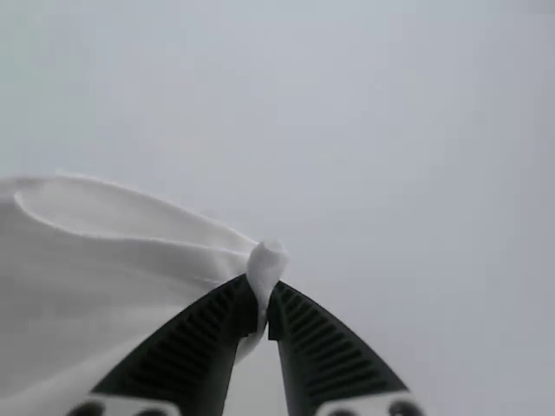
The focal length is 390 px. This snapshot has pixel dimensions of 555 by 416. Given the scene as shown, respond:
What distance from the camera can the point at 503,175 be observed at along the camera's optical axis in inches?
12.50

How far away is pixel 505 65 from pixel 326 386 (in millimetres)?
377

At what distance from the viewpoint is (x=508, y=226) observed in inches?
12.01

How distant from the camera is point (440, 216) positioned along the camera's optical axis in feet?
0.972

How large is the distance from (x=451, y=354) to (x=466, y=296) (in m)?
0.043

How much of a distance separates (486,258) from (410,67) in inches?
6.56

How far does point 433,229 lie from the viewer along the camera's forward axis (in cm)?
29.2

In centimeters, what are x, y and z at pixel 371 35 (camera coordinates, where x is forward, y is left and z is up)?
(33.1, -7.2, 14.6)

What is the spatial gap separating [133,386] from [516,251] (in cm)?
30.8

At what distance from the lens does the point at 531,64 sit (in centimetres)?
36.0

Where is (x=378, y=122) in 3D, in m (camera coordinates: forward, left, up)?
(0.307, -0.073, 0.067)

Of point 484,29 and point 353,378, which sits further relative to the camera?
point 484,29

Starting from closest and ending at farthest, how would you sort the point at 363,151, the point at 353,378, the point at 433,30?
the point at 353,378, the point at 363,151, the point at 433,30

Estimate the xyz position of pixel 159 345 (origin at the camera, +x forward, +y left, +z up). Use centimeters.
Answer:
(7.6, 2.4, -2.7)

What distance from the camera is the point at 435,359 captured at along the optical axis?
10.53 inches

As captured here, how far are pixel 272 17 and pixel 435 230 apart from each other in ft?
0.688

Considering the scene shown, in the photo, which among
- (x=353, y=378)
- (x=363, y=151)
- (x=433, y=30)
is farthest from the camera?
(x=433, y=30)

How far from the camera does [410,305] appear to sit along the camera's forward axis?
274mm

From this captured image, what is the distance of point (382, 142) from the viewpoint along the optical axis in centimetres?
30.3

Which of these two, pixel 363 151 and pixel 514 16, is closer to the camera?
pixel 363 151

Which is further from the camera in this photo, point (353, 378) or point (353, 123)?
point (353, 123)

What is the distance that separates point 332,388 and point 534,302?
285 millimetres

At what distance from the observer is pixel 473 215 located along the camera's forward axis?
0.991ft
